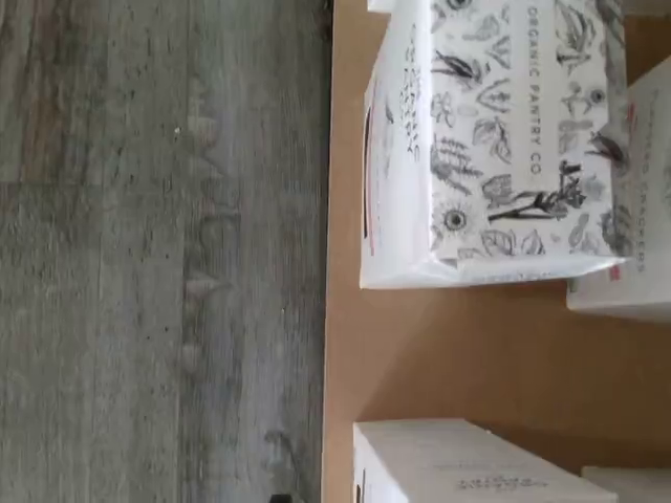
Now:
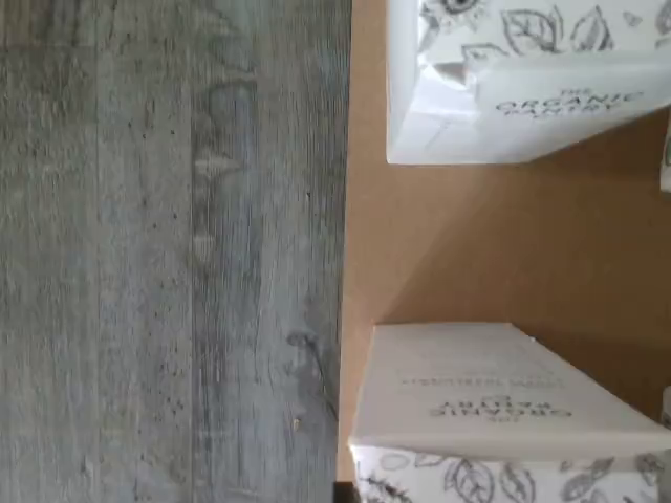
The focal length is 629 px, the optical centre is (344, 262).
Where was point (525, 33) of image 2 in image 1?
[494, 243]
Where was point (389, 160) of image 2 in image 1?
[361, 286]
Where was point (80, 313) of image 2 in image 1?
[74, 419]
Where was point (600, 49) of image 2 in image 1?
[538, 254]
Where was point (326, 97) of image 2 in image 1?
[299, 229]
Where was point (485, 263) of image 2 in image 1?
[439, 368]
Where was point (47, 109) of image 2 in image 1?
[55, 237]
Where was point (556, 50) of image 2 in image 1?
[512, 254]
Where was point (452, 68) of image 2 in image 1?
[451, 261]
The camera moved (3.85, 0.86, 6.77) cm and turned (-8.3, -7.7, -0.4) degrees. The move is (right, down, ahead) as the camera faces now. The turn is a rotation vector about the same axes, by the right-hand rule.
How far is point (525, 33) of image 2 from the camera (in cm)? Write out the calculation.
Same point in image 1: (494, 243)
Lens distortion: small
Without the rotation = (494, 243) rotated by (8.3, 7.7, 0.4) degrees = (591, 149)
Parallax in y = 149 − 33 = 116 px
Pixels from centre = 149 − 262 = -113 px
Depth = (focal length × move down − pixels from centre × move ahead) / parallax = (629 × 0.86 − (-113) × 6.77) / 116 = (540.94 − (-765.01)) / 116 = 1305.95 / 116 = 11.3 cm
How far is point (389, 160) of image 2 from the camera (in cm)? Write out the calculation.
Same point in image 1: (361, 286)
Lens distortion: small
Without the rotation = (361, 286) rotated by (8.3, 7.7, 0.4) degrees = (447, 195)
Parallax in x = 447 − 389 = 58 px
Pixels from centre = 447 − 344 = 103 px
Depth = (focal length × move right − pixels from centre × move ahead) / parallax = (629 × 3.85 − 103 × 6.77) / 58 = (2421.65 − 697.31) / 58 = 1724.34 / 58 = 29.7 cm
